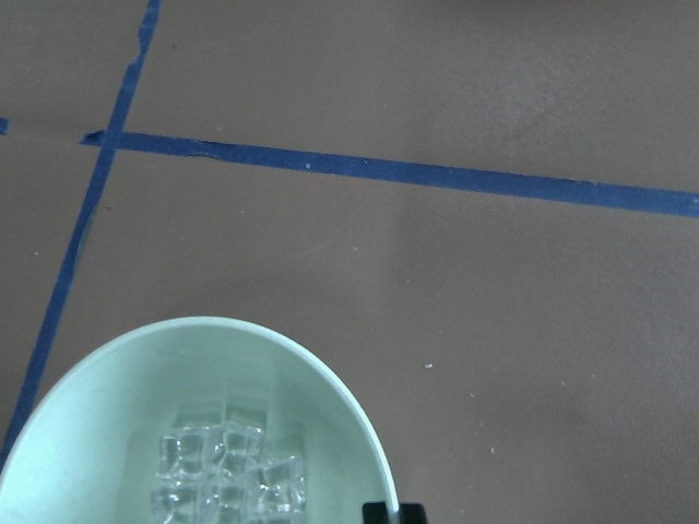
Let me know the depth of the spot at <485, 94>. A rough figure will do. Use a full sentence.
The z-distance from the camera to the spot at <485, 94> is 23 centimetres.
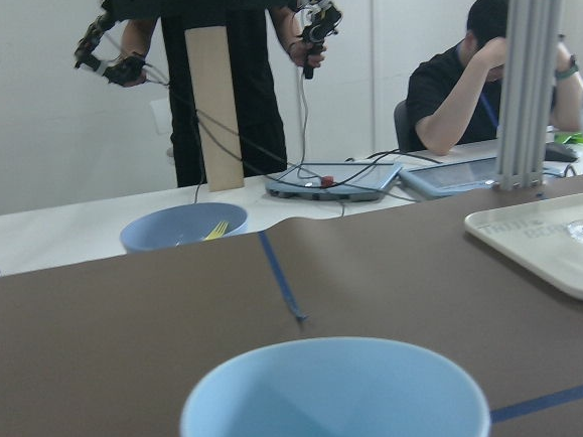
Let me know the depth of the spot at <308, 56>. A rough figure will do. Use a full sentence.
The z-distance from the camera to the spot at <308, 56> is 134 centimetres.
